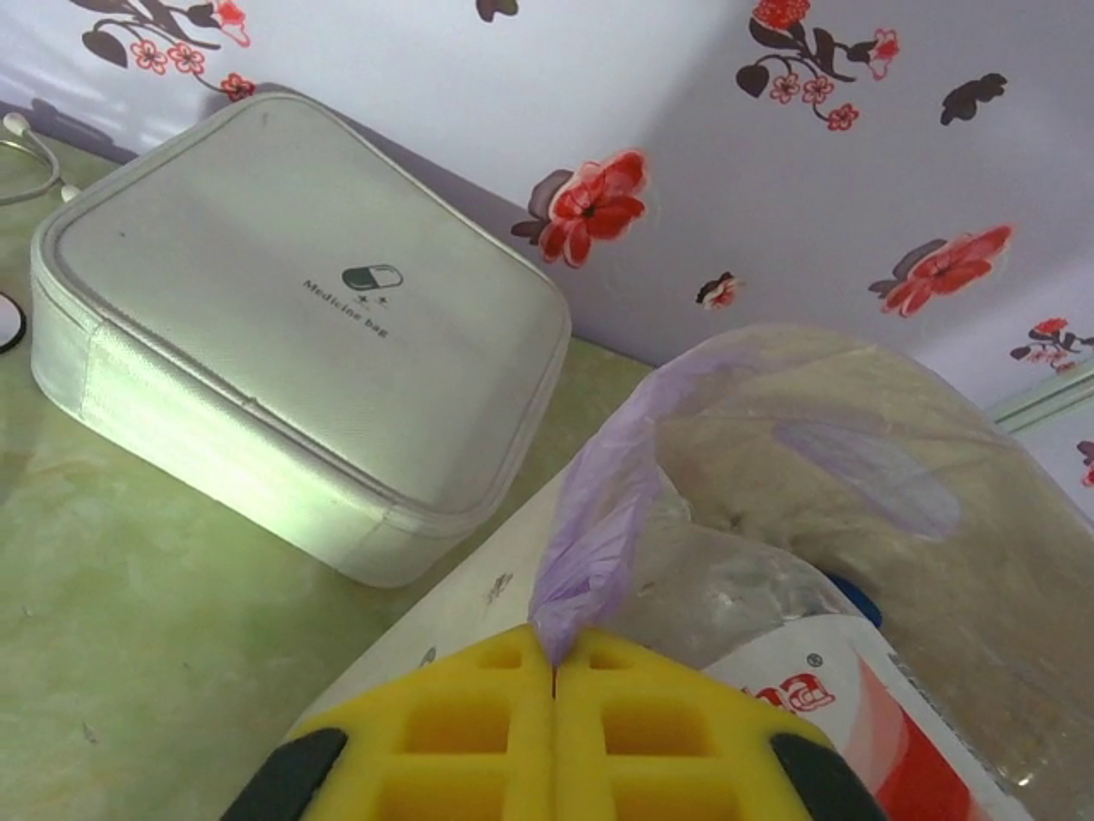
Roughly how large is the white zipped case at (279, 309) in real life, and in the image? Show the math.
Physical span ≈ 25.9 cm
Edges: (80, 195), (526, 451)
Span in pixels = √((526 - 80)² + (451 - 195)²) = 514 px
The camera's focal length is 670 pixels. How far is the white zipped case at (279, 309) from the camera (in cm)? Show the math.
Distance = focal length · physical span / span in pixels = 670 · 25.9 / 514 = 33.8 cm
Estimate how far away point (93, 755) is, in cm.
29.1
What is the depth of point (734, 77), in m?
0.446
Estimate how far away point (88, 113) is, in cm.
43.6
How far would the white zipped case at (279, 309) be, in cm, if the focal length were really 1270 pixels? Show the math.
Distance = focal length · physical span / span in pixels = 1270 · 25.9 / 514 = 64.0 cm
